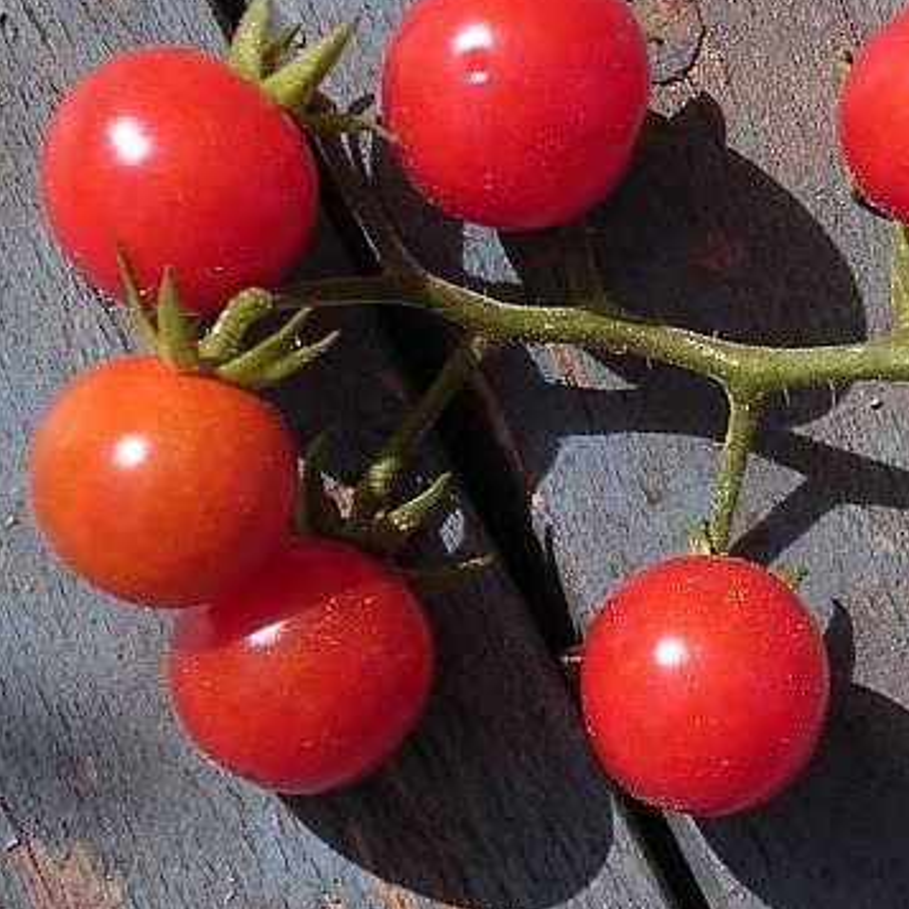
Operator: the orange-tinted tomato near x=161, y=482, width
Measure in m.
Robot: 0.020m
Operator: What's the distance between the cherry tomato near x=518, y=90 and the orange-tinted tomato near x=161, y=482? Measure in m.
Robot: 0.042m
